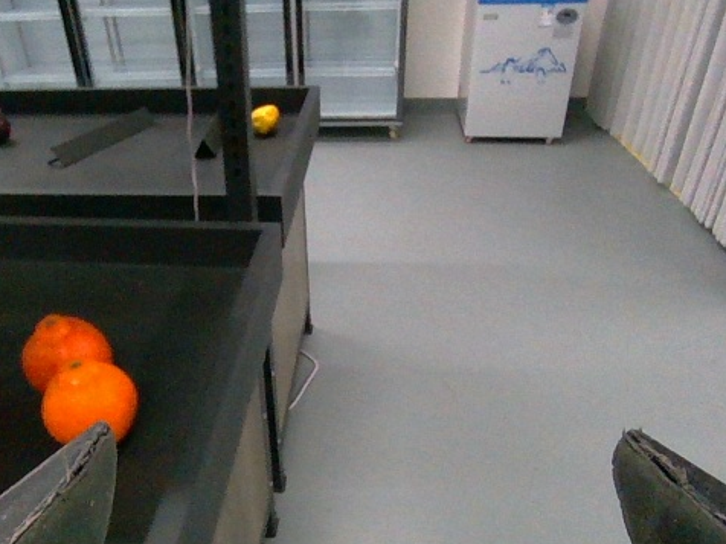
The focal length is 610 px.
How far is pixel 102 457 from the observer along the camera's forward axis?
0.291ft

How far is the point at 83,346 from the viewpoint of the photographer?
26.87 inches

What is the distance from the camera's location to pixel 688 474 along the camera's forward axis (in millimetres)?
87

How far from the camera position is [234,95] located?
90.4 centimetres

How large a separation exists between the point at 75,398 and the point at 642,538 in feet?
2.057

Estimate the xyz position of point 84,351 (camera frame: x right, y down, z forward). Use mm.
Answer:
(-324, 92, 678)

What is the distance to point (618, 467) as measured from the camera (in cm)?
10.1

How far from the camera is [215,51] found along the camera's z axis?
87.6 centimetres

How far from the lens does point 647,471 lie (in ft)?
0.303

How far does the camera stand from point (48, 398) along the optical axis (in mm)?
616

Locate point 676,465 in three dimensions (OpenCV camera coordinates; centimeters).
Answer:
(4.5, 2.8, 8.9)

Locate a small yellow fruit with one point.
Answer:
(267, 119)
